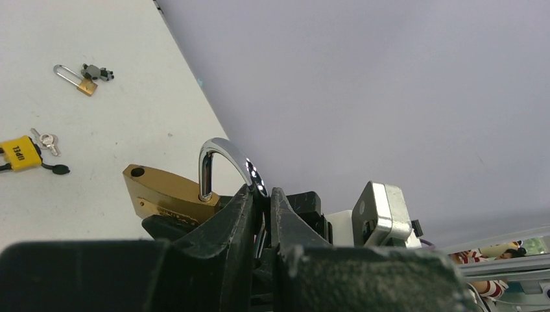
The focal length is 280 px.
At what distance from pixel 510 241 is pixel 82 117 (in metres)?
0.984

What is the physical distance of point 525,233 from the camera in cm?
64.6

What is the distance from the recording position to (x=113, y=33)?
0.653 m

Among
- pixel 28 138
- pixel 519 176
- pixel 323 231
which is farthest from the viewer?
pixel 519 176

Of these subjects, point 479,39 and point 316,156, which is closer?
point 479,39

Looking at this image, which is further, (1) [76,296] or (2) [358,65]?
(2) [358,65]

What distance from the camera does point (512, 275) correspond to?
0.583 metres

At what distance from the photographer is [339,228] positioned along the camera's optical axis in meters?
0.217

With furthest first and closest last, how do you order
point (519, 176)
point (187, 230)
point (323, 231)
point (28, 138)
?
point (519, 176) → point (28, 138) → point (323, 231) → point (187, 230)

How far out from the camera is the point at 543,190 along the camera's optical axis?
0.603 m

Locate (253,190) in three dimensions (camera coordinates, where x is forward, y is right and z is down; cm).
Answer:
(13.2, -0.9, 1.5)

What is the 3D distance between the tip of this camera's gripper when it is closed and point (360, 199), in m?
0.089

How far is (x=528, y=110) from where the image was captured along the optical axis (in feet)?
1.845

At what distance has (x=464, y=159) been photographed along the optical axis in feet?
2.110

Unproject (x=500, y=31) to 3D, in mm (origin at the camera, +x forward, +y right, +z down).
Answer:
(535, 438, -247)

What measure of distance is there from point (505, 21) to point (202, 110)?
2.308ft

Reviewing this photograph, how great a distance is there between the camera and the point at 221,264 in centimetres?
5.0

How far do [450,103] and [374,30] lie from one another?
0.757 ft

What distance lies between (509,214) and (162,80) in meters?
0.902

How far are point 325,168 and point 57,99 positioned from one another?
0.626 meters

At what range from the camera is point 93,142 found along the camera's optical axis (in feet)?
1.752

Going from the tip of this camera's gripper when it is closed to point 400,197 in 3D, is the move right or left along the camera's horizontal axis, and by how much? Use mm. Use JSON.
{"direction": "right", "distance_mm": 93}

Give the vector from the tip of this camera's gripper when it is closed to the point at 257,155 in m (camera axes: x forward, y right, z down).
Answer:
(0.717, -0.043, -0.031)

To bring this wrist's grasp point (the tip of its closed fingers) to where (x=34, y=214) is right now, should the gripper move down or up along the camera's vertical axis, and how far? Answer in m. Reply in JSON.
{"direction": "down", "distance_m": 0.069}

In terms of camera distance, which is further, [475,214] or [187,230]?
[475,214]

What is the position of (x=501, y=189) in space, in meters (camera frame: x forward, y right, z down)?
(0.636, 0.523, 0.068)

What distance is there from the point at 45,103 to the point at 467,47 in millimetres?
816
